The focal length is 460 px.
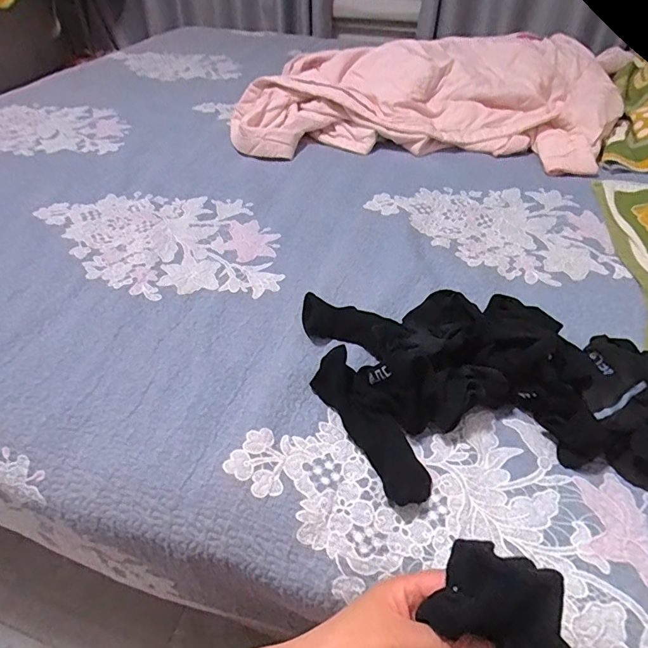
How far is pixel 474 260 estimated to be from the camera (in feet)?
2.44

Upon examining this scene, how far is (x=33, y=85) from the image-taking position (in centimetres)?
115.4

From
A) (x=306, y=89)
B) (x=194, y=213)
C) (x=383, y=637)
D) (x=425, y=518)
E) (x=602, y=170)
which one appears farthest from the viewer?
(x=306, y=89)

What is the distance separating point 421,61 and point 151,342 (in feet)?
2.76

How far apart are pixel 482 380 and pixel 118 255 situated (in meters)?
0.59

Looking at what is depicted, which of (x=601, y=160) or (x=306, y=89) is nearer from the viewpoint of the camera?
(x=601, y=160)

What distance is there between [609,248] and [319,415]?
0.57 meters

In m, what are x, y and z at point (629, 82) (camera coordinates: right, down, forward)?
(0.730, -0.579, 1.109)

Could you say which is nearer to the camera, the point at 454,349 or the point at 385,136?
the point at 454,349

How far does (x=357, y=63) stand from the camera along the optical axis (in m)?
1.07

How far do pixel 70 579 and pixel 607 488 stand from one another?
103.4 cm

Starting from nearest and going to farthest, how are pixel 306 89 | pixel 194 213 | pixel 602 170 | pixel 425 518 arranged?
pixel 425 518 → pixel 194 213 → pixel 602 170 → pixel 306 89

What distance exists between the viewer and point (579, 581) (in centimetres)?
40.5

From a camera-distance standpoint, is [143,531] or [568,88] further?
[568,88]

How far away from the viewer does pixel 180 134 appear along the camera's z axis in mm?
1030

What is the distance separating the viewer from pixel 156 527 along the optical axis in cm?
47.1

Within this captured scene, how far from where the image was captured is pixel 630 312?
25.41 inches

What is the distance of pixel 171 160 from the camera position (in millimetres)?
962

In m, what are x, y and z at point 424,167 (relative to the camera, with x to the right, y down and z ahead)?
(0.207, -0.322, 0.956)

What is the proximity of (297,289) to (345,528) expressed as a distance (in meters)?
0.35

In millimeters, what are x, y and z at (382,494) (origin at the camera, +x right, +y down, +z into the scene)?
(58, 171, 463)

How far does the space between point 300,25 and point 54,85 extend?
1350 millimetres

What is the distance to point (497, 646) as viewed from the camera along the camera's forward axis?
0.26 m
